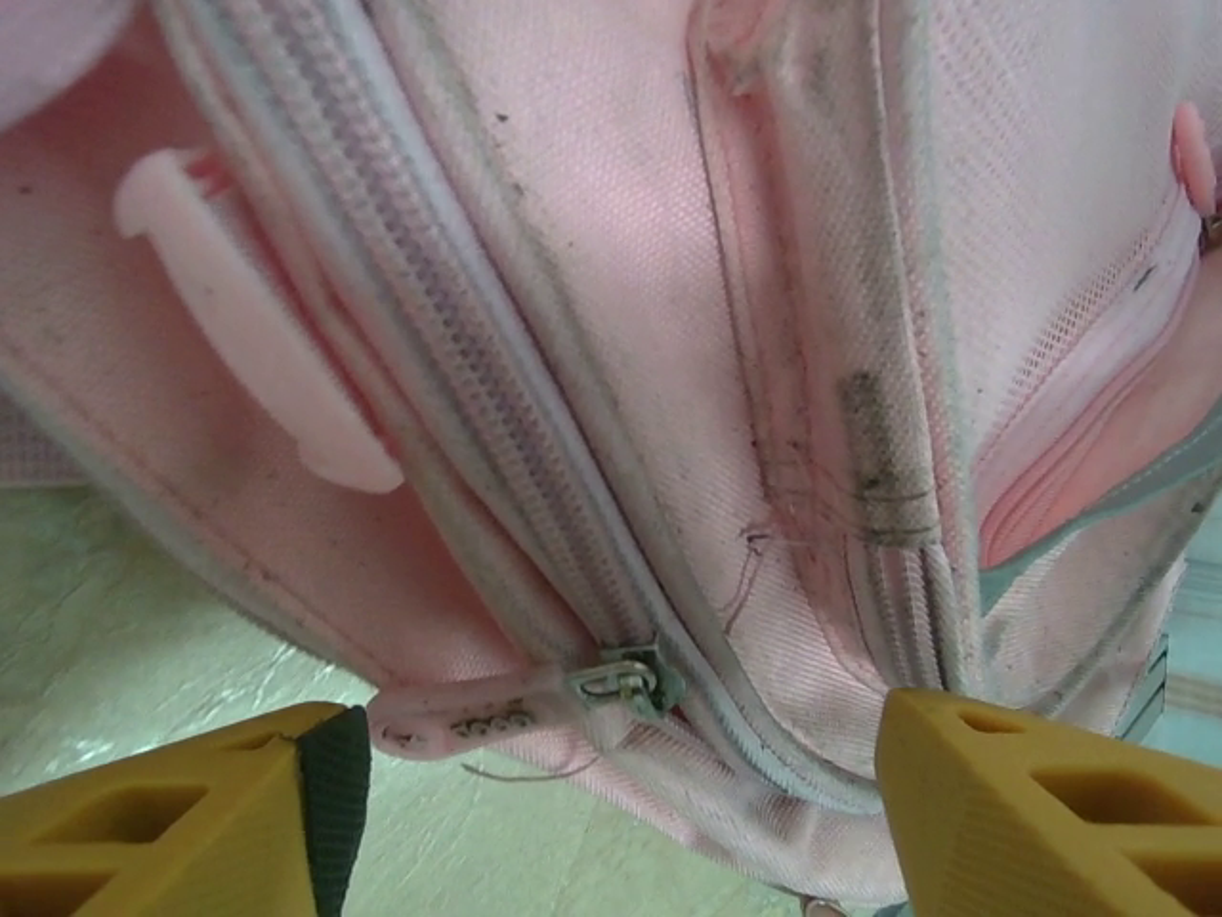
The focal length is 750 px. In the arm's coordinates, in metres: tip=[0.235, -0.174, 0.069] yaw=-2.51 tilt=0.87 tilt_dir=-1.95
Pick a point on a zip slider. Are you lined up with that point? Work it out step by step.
Zip slider: at (619, 682)
Going straight down, the gripper lands at: (619, 736)
Error right in the image ≈ -0.004 m
Error up in the image ≈ 0.009 m
Image right, in the arm's axes = (cos(yaw), sin(yaw)) = (cos(-2.51), sin(-2.51)) = (-0.807, -0.590)
Image up, in the arm's axes = (-sin(yaw), cos(yaw)) = (0.590, -0.807)
Move = error right * image right + error up * image up = -0.004 * (-0.807, -0.590) + 0.009 * (0.590, -0.807) = (0.009, -0.005) m
Target = tip + move = (0.235, -0.174) + (0.009, -0.005) = (0.244, -0.179) m
Distance to move = sqrt(0.009^2 + (-0.005)^2) = 0.010 m
Lined up (within 0.02 m)? 0.010 < 0.02, so yes
